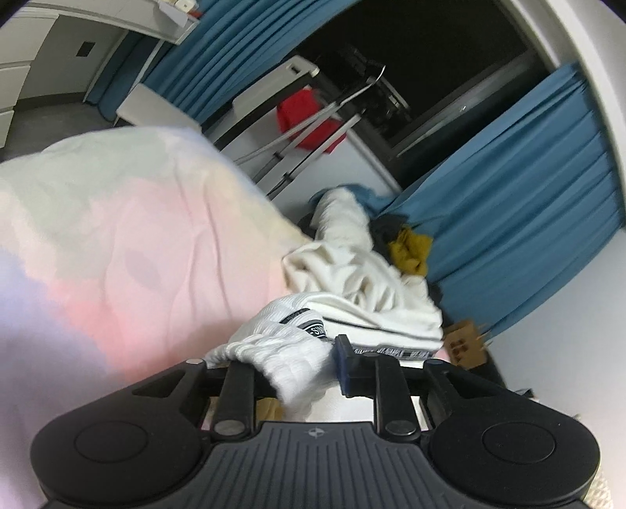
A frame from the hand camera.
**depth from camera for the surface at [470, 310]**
1978 millimetres.

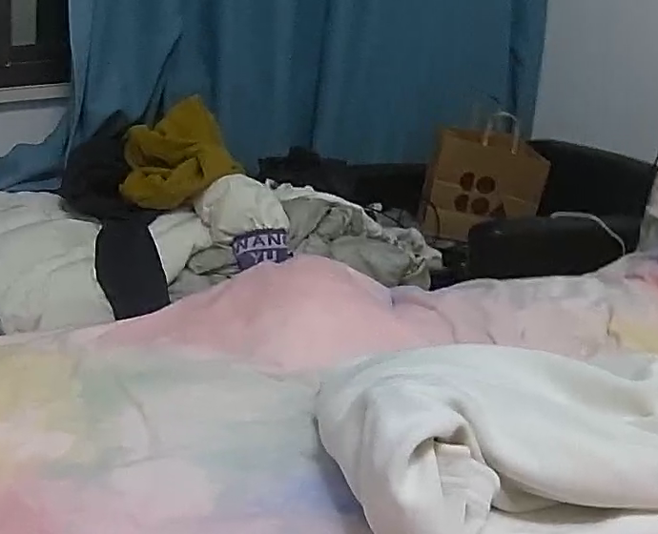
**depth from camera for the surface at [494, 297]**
905 millimetres.

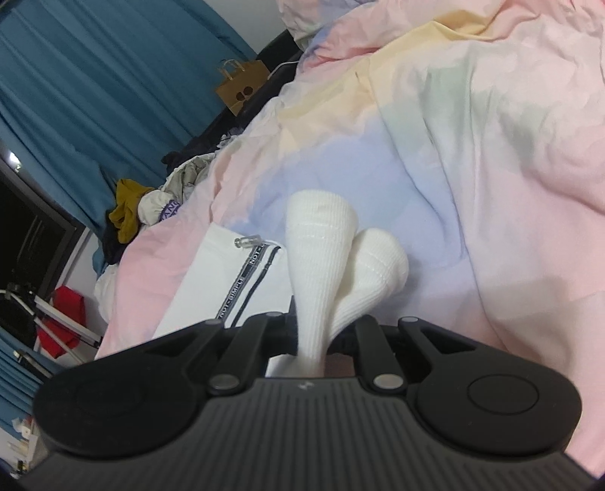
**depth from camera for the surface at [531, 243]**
115 millimetres.

